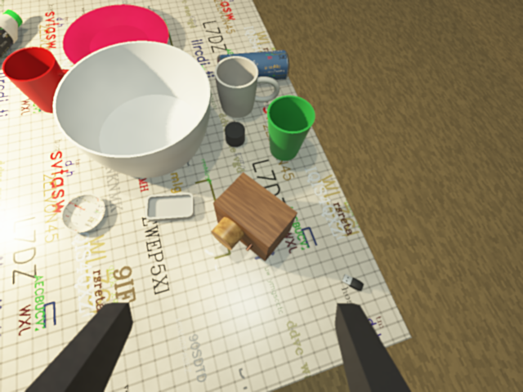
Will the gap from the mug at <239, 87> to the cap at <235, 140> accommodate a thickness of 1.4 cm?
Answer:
yes
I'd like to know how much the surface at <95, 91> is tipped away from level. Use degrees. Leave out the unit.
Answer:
76
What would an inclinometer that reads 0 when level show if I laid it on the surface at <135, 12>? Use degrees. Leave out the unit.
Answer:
23
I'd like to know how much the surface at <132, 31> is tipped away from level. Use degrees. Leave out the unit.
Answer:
0
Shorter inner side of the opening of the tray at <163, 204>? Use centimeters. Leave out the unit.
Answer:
3.6
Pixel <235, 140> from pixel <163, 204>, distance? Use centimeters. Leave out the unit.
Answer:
16.1
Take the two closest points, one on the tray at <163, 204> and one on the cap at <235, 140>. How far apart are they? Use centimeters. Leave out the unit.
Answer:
11.5
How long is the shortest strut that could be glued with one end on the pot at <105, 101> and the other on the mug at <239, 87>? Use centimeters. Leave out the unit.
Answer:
1.8
